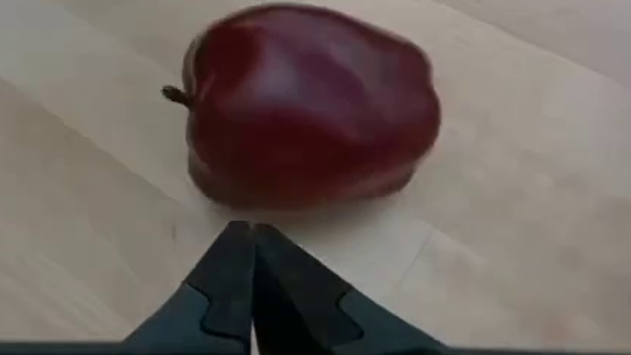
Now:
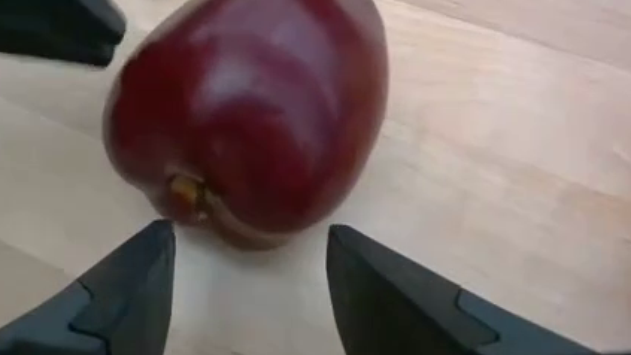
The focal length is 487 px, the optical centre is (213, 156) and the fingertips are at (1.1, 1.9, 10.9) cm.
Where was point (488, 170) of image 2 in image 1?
[540, 173]
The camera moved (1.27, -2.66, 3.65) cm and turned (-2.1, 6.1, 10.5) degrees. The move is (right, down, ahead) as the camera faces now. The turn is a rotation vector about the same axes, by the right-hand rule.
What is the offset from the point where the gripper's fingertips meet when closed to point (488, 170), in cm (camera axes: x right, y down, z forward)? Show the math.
Same point in image 1: (540, 173)
Lens distortion: small
With the camera's turn undone = (540, 173) rotated by (2.1, -6.1, -10.5) degrees = (466, 103)
Disparity in y = 103 - 170 = -67 px
Pixels from centre = 103 - 156 = -53 px
Depth = (focal length × move down - pixels from centre × move ahead) / disparity = (487 × (-2.66) - (-53) × 3.65) / (-67) = (-1295.42 - (-193.45)) / (-67) = -1101.97 / (-67) = 16.4 cm
Right of the camera = (x - centre x) × depth / focal length = (488 - 213) × 16.4 / 487 = 9.3 cm
Down from the camera = (y - centre y) × depth / focal length = (170 - 156) × 16.4 / 487 = 0.5 cm
From the fingertips = (right, down, depth) - fingertips = (9.3, 0.5, 16.4) - (1.1, 1.9, 10.9) = (8.2, -1.4, 5.5) cm
Between the fingers? no
